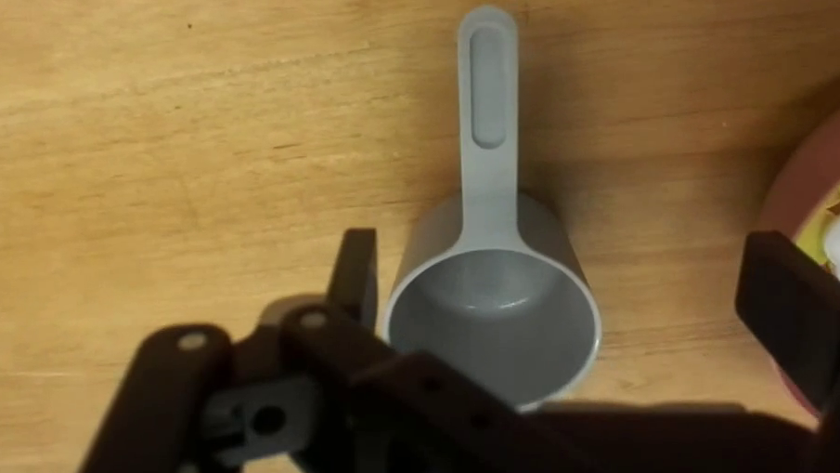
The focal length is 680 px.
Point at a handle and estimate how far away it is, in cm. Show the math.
Pixel: (488, 37)
Endpoints: (487, 6), (492, 243)
Apparent span = sqrt((492 - 487)**2 + (243 - 6)**2) = 237 px
Real span ~ 8.1 cm
Depth = focal length * real span / apparent span = 680 * 8.1 / 237 = 23.2 cm
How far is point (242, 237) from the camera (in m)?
0.325
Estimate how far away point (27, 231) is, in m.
0.330
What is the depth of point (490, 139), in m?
0.228
